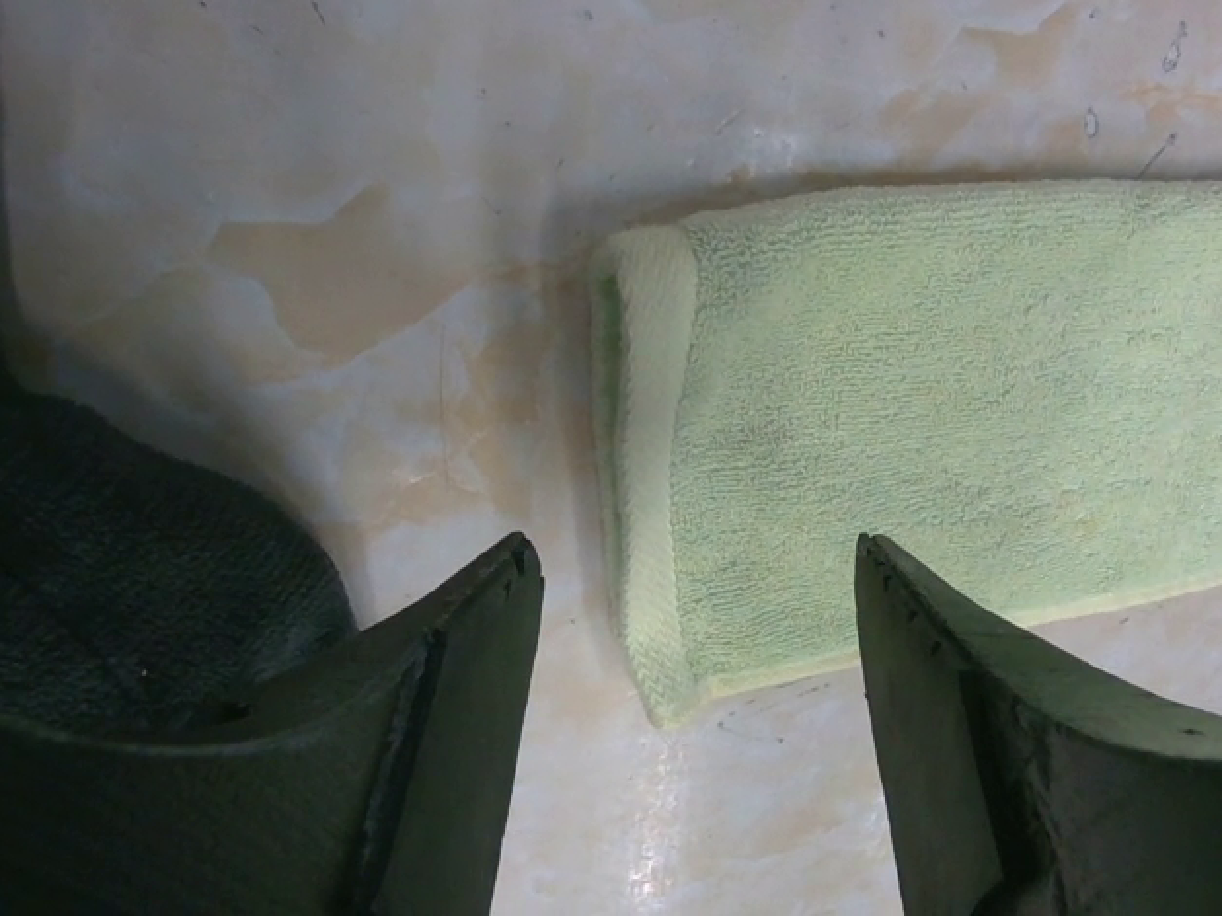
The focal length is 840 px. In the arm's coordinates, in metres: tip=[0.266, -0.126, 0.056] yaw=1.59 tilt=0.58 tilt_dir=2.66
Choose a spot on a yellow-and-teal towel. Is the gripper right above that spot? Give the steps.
Yellow-and-teal towel: at (1139, 388)
Spot straight below the gripper: (641, 473)
Error right in the picture ≈ 0.142 m
Error up in the picture ≈ 0.005 m
Picture right, in the arm's axes = (cos(yaw), sin(yaw)) = (cos(1.59), sin(1.59)) = (-0.019, 1.000)
Picture up, in the arm's axes = (-sin(yaw), cos(yaw)) = (-1.000, -0.019)
Move = error right · picture right + error up · picture up = 0.142 · (-0.019, 1.000) + 0.005 · (-1.000, -0.019) = (-0.008, 0.142) m
Target = tip + move = (0.266, -0.126) + (-0.008, 0.142) = (0.258, 0.016) m
Distance to move = √((-0.008)² + 0.142²) = 0.142 m
Lined up (within 0.02 m)? 0.142 ≥ 0.02, so no
